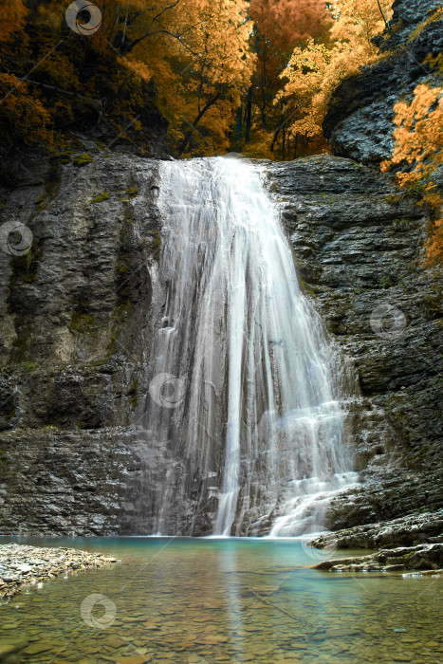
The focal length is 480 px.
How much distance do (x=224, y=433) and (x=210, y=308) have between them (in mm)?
2915

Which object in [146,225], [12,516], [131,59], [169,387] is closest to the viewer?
[12,516]

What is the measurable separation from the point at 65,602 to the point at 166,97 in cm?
2011

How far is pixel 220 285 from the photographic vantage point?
10.7 m

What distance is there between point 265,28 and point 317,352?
22486 millimetres

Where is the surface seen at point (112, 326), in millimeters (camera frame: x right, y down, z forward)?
(-2484, -119, 10938)

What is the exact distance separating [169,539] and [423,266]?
8.34 meters

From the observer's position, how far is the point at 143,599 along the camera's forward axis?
2.76 meters

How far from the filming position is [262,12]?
25.2 metres

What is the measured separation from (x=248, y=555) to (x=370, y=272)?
8.59 m

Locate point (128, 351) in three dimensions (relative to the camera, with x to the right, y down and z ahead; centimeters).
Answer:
(-197, 41, 1016)

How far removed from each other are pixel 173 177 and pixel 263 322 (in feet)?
18.6

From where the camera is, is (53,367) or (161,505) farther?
(53,367)

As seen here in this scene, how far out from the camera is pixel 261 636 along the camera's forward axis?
6.94 feet

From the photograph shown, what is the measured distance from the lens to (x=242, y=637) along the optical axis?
82.7 inches

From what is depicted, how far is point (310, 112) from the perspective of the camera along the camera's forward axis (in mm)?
20625

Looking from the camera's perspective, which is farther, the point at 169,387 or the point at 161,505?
the point at 169,387

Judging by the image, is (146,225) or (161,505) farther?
(146,225)

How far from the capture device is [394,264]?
38.4 ft

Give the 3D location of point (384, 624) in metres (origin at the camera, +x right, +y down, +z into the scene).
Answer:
(0.76, 1.37, 2.25)

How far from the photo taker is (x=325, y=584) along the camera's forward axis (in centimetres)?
315

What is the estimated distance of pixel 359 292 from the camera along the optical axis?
37.2ft

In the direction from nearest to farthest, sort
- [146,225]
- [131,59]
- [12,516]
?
[12,516], [146,225], [131,59]
